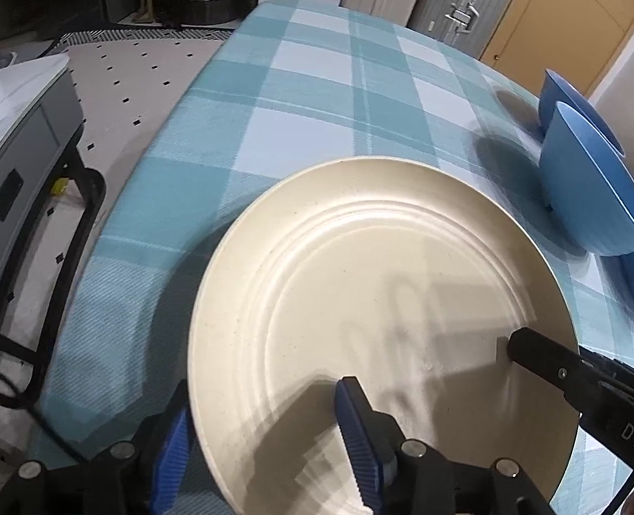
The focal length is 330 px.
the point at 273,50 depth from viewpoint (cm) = 28.7
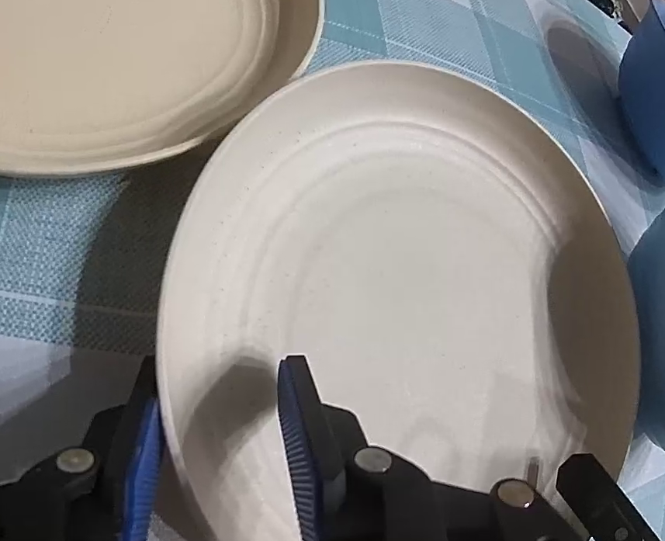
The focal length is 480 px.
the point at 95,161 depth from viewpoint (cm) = 11.9
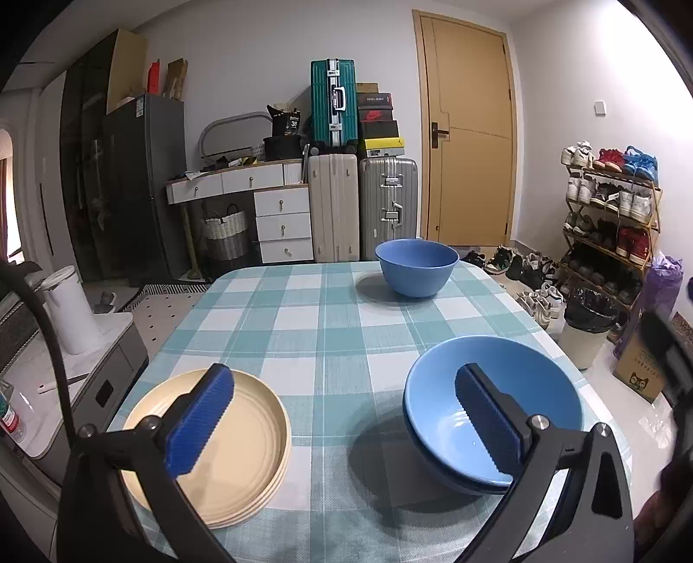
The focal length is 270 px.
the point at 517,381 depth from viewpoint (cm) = 22.6
